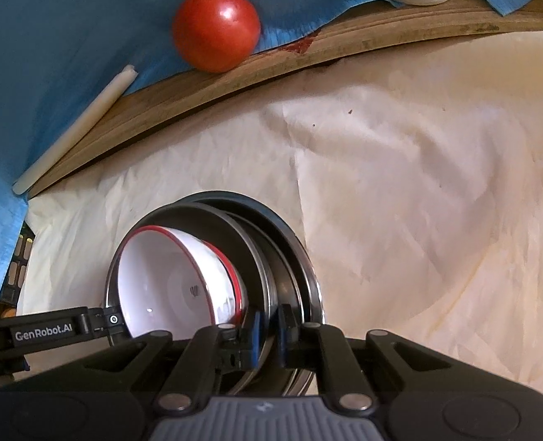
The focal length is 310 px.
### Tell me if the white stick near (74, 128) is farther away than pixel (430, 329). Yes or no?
Yes

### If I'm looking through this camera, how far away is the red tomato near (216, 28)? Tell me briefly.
The depth is 18.0 centimetres.

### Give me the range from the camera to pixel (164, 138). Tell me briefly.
Pixel (164, 138) sits about 30.1 centimetres away.

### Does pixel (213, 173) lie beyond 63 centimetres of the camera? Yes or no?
No

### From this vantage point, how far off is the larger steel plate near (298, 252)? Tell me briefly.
Roughly 14.5 centimetres.

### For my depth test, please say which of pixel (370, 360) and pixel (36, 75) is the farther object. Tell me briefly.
That's pixel (36, 75).

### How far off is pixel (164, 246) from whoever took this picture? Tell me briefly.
Pixel (164, 246) sits about 15.0 centimetres away.

